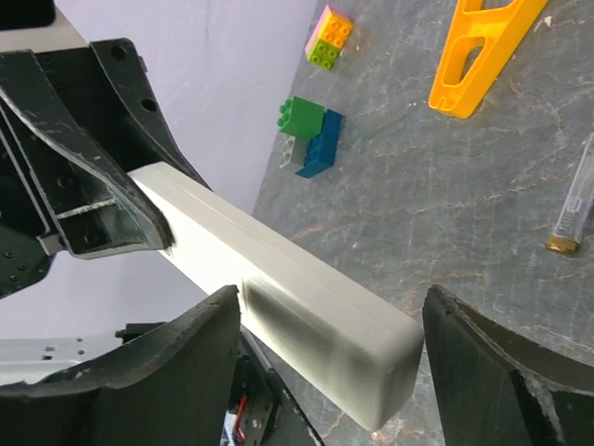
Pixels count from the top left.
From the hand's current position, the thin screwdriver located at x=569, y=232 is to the right.
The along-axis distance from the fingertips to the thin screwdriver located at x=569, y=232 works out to 52 millimeters.
